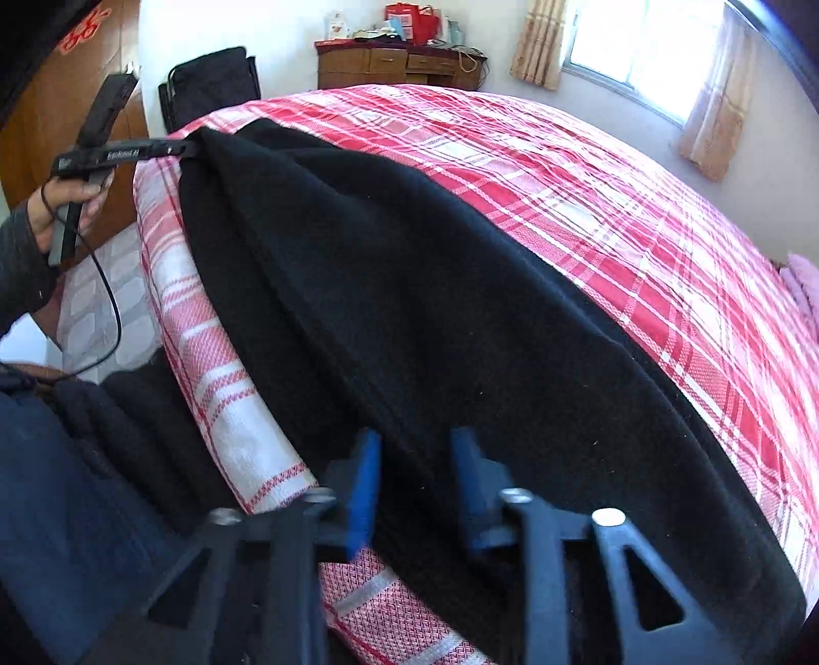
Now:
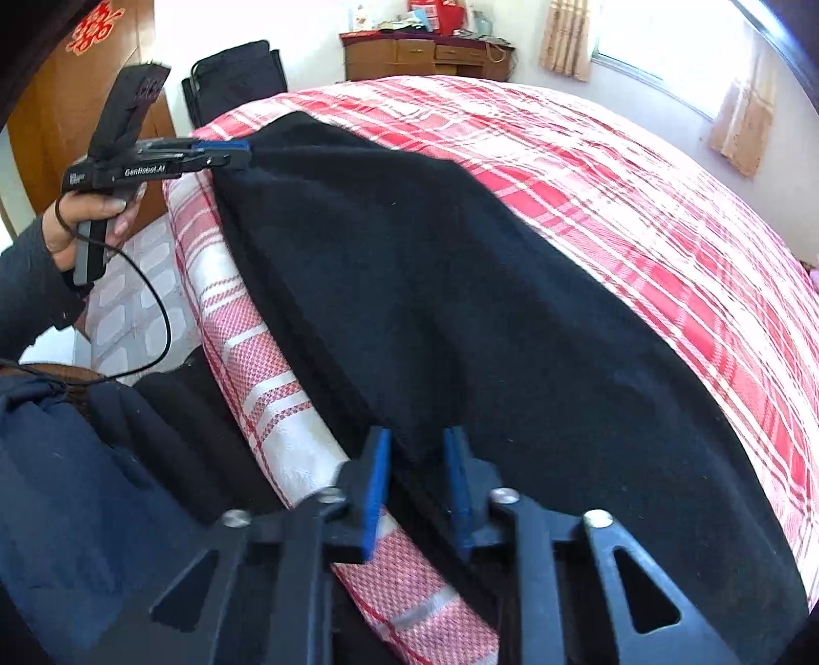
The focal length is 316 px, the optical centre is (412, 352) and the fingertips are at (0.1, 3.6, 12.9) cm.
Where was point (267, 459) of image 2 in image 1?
[215, 444]
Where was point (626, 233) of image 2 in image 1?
[577, 229]
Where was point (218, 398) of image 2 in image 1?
[175, 389]
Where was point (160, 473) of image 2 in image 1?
[121, 464]
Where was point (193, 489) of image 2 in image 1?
[150, 478]
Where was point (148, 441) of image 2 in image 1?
[110, 435]
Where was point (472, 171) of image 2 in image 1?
[426, 173]
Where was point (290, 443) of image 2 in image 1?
[235, 427]
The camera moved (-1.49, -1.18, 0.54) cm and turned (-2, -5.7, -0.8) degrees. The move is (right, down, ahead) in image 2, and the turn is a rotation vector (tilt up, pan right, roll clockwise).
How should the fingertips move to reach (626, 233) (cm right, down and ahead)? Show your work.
In image 1: (577, 229)
Lens distortion: too large to triangulate
Estimated depth ≈ 21.4 cm
Right of the camera ≈ 18.7 cm
Down from the camera ≈ -10.3 cm
From the fingertips = (right, down, depth) − fingertips = (18.7, -10.3, 21.4) − (0.1, 3.6, 12.9) = (18.6, -13.9, 8.5) cm
Between the fingers? no
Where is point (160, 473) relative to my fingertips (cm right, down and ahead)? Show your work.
In image 1: (121, 464)
Lens distortion: large, but it has little effect on this depth
Without the rotation = (121, 464) rotated by (2, 5.7, 0.8) degrees = (176, 440)
Parallax in y = 440 − 473 = -33 px
Pixels from centre = 440 − 352 = 88 px
Depth = (focal length × move down − pixels from centre × move ahead) / parallax = (316 × (-1.18) − 88 × 0.54) / (-33) = (-372.88 − 47.52) / (-33) = -420.4 / (-33) = 12.7 cm
Right of the camera ≈ -14.4 cm
Down from the camera ≈ 6.9 cm
From the fingertips = (right, down, depth) − fingertips = (-14.4, 6.9, 12.7) − (0.1, 3.6, 12.9) = (-14.5, 3.3, -0.2) cm
Between the fingers? no
